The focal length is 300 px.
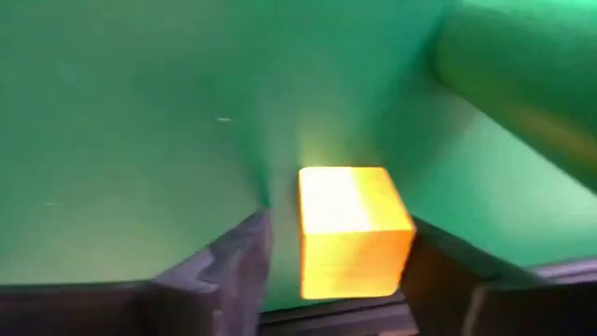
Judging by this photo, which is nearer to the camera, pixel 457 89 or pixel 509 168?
pixel 457 89

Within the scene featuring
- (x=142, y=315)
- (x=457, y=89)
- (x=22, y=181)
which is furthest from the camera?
(x=22, y=181)

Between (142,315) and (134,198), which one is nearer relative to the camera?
(142,315)

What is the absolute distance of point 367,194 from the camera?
9.5 centimetres

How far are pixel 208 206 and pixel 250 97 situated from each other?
4.6cm

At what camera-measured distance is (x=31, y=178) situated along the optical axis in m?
0.103

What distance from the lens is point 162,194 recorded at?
0.110 meters

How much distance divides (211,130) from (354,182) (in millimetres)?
49

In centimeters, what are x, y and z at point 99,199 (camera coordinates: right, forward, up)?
(-7.5, 11.0, -1.1)

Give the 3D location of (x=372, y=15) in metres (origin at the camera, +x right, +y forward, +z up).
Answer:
(0.018, 0.081, 0.041)

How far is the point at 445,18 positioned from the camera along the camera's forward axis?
82 millimetres

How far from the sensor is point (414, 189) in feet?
0.378

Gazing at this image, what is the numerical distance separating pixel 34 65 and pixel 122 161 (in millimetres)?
35

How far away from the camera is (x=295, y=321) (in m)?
0.150

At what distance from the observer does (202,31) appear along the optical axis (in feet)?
0.266

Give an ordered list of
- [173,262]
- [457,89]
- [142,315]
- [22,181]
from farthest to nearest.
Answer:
[173,262] → [22,181] → [457,89] → [142,315]

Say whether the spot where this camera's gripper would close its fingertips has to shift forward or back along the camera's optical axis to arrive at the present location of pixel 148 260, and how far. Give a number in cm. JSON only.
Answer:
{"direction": "forward", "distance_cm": 2.0}

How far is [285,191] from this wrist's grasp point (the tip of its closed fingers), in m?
0.021

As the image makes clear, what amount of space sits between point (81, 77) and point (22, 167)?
0.139 ft

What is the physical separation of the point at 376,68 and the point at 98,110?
0.084 metres

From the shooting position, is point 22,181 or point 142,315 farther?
point 22,181

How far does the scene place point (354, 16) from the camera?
81mm

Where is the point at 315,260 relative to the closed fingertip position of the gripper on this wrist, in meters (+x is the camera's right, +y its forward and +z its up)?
(-0.007, -0.023, -0.008)

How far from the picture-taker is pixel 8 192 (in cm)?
10.6

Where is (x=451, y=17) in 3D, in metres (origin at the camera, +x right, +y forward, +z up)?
(0.040, 0.081, 0.041)

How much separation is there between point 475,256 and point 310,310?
103mm

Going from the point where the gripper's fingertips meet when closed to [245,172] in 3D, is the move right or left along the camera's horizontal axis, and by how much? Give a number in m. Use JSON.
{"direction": "left", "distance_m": 0.031}
